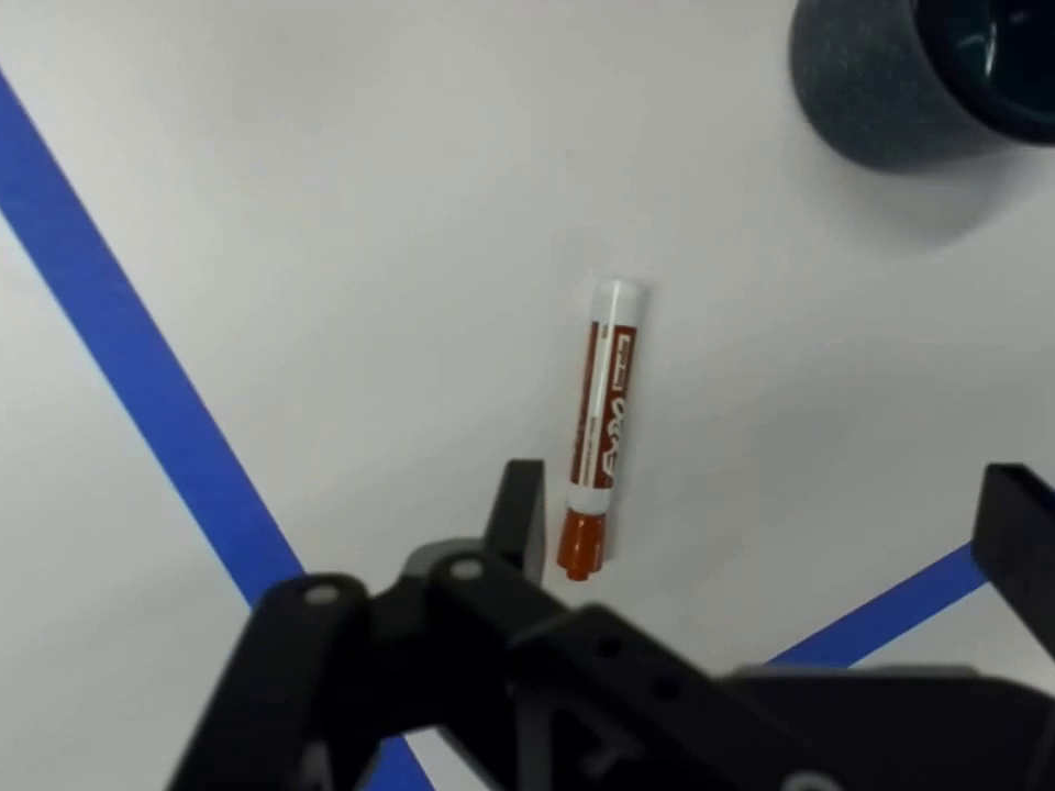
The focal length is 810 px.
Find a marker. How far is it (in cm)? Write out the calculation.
Location: (601, 429)
Edges: (575, 580), (623, 280)
Size in pixels = √((623 - 575)² + (580 - 280)²) = 304 px
Actual size ≈ 12.1 cm
Depth = focal length × actual size / size in pixels = 810 × 12.1 / 304 = 32.2 cm
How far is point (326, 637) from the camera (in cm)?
9.8
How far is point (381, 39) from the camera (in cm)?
29.2
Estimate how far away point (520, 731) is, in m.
0.099
